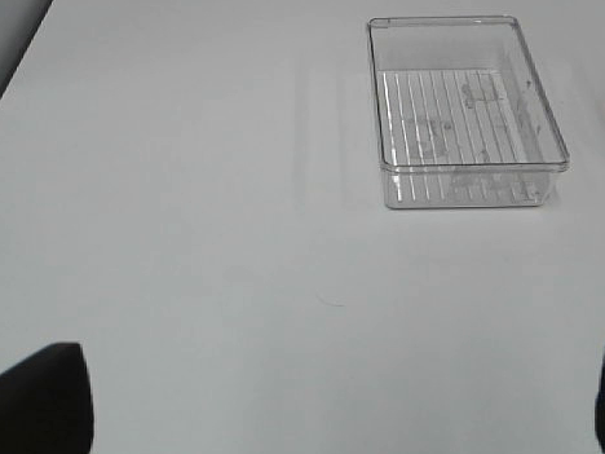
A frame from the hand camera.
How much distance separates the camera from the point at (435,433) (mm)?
About 361 millimeters
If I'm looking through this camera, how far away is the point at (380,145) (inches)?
About 18.8 inches
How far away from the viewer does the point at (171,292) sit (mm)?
About 431 millimeters
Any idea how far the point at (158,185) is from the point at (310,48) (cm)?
About 21.5 centimeters
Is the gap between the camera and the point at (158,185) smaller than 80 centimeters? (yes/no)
Yes
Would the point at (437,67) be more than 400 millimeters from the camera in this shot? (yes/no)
Yes
